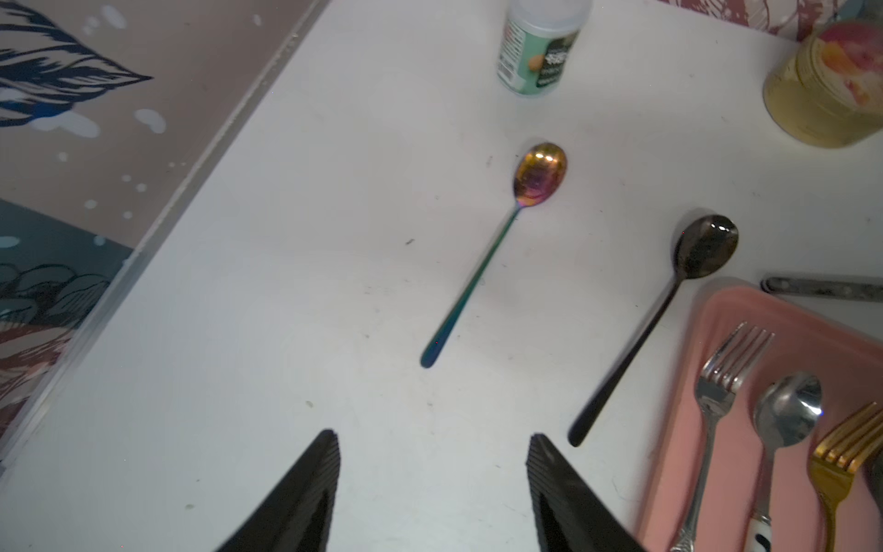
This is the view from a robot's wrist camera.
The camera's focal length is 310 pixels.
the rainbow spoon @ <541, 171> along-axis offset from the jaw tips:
21.3 centimetres
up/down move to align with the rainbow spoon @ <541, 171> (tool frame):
Up: 3.8 centimetres
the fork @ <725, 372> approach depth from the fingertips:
11.0 centimetres
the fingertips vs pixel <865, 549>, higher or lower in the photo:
Higher
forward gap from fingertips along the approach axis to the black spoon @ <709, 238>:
17.2 centimetres
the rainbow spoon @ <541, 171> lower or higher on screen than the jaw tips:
Higher
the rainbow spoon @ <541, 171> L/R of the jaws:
Right
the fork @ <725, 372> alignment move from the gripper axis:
Right: 21.4 centimetres and down: 7.9 centimetres
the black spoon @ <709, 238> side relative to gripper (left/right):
Right
